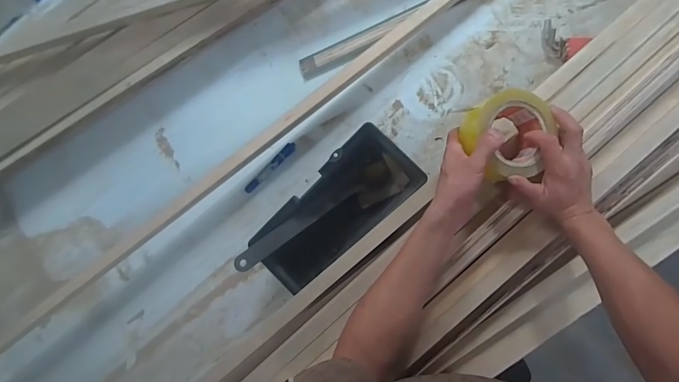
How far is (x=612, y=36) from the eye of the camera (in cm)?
52.9

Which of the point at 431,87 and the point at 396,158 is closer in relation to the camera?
the point at 396,158

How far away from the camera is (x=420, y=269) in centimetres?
45.8

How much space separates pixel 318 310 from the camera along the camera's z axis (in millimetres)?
552

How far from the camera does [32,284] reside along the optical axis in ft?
2.654

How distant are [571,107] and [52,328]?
1.088 meters

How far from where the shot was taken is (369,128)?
1.941ft

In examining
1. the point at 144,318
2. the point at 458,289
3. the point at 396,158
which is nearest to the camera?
the point at 458,289

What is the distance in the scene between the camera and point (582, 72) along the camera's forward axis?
0.529 metres

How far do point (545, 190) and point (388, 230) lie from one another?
22.6 centimetres

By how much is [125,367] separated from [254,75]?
67.2 centimetres

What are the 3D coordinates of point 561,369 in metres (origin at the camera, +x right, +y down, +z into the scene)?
(0.804, 0.649, 1.251)

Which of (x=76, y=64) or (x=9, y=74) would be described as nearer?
(x=76, y=64)

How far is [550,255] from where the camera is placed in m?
0.520

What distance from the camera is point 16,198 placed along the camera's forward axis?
2.705 ft

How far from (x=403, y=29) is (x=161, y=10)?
477mm

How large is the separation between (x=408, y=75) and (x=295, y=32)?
25.3 cm

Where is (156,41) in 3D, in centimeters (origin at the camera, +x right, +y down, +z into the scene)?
(-37.3, -30.4, 72.8)

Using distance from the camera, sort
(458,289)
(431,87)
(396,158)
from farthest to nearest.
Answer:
(431,87), (396,158), (458,289)

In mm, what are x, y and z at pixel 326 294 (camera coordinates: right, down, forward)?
(-20, 165, 556)

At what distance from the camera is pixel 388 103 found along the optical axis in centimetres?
68.9

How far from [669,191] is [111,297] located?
3.446 feet
